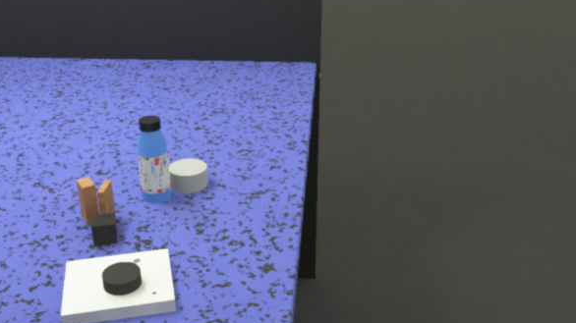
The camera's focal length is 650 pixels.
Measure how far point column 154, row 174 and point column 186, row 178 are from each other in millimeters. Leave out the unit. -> 53
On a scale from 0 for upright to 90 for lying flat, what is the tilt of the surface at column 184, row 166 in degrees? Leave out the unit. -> 90
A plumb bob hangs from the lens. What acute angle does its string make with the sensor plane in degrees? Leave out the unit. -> 26
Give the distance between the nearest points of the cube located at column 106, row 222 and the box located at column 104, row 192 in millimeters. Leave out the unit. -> 5
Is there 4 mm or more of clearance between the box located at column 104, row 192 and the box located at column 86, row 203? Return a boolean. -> True
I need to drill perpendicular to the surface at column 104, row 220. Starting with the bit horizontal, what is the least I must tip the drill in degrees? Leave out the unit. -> 89
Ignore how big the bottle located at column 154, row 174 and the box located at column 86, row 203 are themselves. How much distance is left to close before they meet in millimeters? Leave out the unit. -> 73
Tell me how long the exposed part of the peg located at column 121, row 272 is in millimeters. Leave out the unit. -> 15
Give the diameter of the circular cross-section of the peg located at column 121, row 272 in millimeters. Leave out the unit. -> 43
